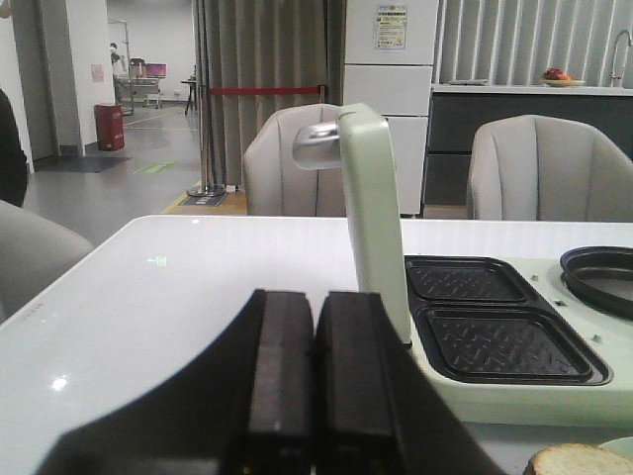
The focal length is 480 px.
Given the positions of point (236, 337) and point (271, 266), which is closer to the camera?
point (236, 337)

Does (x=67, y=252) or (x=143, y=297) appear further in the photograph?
(x=67, y=252)

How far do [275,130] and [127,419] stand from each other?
1.560 m

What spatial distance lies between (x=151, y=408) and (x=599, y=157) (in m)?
1.506

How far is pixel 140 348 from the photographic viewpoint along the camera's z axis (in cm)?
49.8

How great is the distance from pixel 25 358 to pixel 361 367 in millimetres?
503

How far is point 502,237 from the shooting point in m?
0.848

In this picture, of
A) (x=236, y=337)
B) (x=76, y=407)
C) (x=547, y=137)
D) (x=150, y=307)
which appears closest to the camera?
(x=236, y=337)

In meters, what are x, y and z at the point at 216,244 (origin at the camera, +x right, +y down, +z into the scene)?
(-0.165, 0.048, 0.792)

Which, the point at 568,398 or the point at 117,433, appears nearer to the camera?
the point at 117,433

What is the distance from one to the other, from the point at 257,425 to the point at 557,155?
148.6 centimetres

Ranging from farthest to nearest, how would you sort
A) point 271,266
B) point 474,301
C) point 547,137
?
point 547,137 > point 271,266 > point 474,301

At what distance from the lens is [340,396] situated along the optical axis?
0.254 ft

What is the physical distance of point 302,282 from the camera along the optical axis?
662 millimetres

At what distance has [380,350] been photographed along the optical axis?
0.090 m

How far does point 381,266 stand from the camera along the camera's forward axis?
0.327 meters

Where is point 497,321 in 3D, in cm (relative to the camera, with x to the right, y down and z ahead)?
(16.8, 9.9, 45.6)

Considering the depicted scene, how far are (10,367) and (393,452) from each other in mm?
508

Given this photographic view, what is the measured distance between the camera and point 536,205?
138.9cm

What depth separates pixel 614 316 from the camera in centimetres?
45.5

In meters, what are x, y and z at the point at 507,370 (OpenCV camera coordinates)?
(0.148, 0.120, 0.379)

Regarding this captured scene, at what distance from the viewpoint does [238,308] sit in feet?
1.940

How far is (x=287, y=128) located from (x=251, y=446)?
1.580 metres
